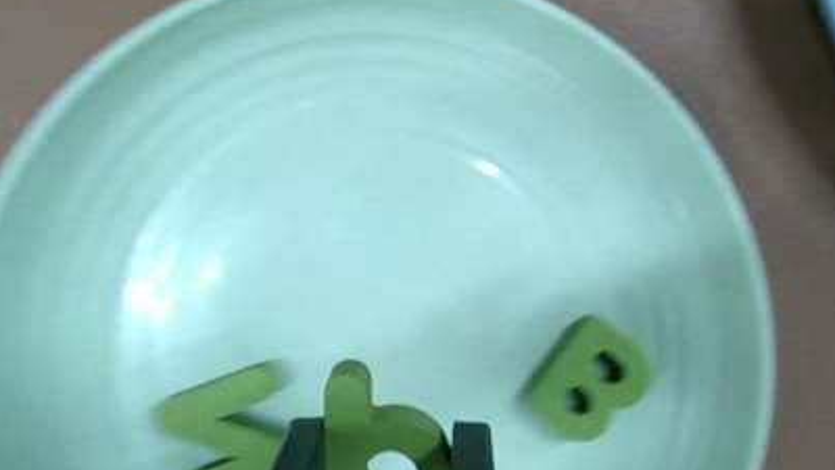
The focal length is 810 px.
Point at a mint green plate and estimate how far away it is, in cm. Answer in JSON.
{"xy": [393, 166], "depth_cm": 21.8}
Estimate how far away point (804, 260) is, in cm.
23.1
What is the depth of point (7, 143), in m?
0.214
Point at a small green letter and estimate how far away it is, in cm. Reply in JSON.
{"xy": [595, 370], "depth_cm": 21.7}
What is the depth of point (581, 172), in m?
0.217
